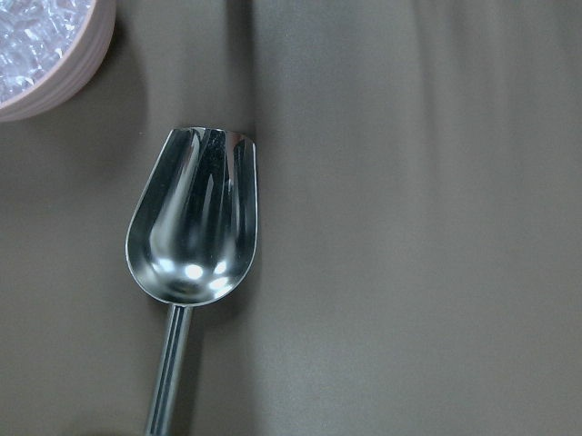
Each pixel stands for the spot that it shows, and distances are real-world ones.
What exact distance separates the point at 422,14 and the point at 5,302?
0.429 metres

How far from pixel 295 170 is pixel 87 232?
183 millimetres

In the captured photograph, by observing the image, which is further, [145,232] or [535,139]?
[535,139]

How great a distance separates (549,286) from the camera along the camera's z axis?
13.83 inches

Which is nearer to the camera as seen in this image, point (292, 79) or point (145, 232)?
point (145, 232)

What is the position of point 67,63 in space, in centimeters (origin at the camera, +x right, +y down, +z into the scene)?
(-14.6, -10.0, 27.2)

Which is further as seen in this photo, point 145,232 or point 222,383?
point 222,383

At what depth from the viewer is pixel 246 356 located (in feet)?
1.153

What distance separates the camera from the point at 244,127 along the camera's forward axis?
14.04 inches

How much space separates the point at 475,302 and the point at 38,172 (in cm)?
38.4

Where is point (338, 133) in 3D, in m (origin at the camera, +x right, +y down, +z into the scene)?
(0.039, -0.070, 0.356)

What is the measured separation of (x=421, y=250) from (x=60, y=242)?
0.304 m

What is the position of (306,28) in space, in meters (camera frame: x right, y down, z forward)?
(0.013, -0.161, 0.359)

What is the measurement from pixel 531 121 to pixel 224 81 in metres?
0.262

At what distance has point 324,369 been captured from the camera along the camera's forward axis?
1.151 ft

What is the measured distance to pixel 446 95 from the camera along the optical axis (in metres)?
0.356

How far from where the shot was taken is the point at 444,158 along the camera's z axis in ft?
1.164

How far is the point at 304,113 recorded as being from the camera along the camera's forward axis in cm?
35.7

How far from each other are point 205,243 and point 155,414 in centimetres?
12.6

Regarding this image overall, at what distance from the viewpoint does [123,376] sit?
35.1 centimetres

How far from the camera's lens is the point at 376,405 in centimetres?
35.0
